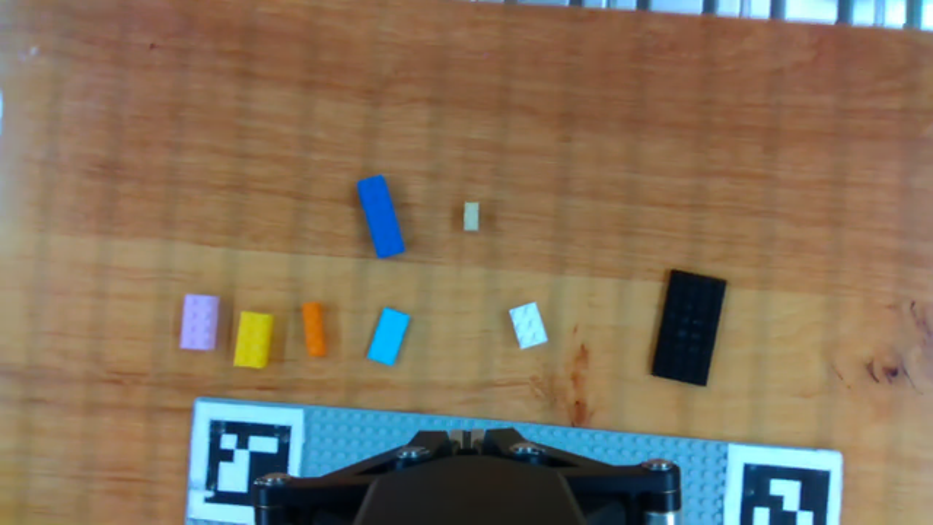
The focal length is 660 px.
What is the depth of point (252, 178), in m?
0.406
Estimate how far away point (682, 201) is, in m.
0.394
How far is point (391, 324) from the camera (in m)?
0.396
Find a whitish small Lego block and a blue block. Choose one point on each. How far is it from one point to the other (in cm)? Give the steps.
Whitish small Lego block: at (526, 315), depth ≈ 38.9 cm
Blue block: at (371, 187), depth ≈ 39.3 cm
Difference in the image plane ≈ 12.0 cm
Depth difference = 39.3 − 38.9 = 0.4 cm
Total distance = √(difference in the image plane² + depth difference²) = √(12.0² + 0.4²) = 12.0 cm
